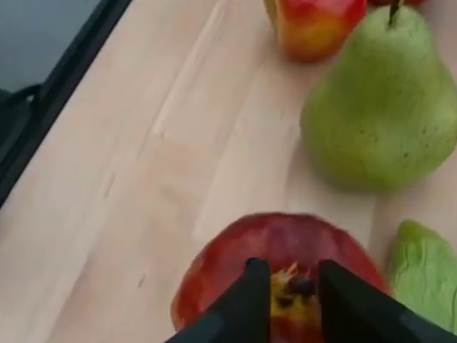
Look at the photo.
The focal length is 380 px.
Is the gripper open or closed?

It is open.

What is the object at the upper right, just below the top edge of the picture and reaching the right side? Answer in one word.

Pear

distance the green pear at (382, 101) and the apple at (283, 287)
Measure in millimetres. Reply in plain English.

As the crow flies, the green pear at (382, 101) to the apple at (283, 287) is 94 mm.

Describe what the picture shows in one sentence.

Black gripper fingers are positioned over a red fruit on a light wooden surface, with a green pear, another green item and more red fruit nearby.

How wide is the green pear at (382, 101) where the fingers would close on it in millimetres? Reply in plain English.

The estimated width of the green pear at (382, 101) is 68 mm.

